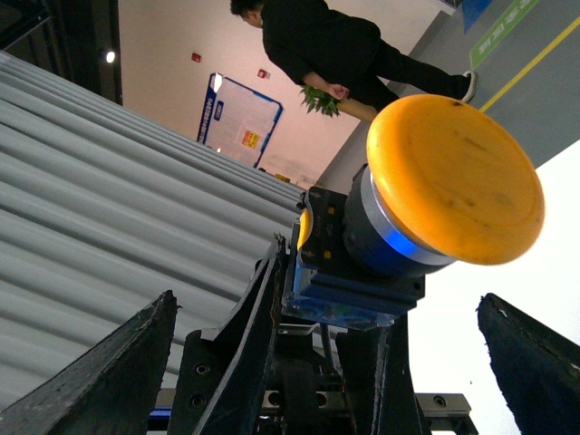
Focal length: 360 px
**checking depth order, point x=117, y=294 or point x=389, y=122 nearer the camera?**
point x=389, y=122

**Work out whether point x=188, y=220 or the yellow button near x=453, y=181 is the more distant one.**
point x=188, y=220

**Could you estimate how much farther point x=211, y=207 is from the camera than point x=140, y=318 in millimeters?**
approximately 1750 mm

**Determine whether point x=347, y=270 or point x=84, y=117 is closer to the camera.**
point x=347, y=270

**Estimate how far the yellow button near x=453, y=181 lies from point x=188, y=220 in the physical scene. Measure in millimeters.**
approximately 1780 mm

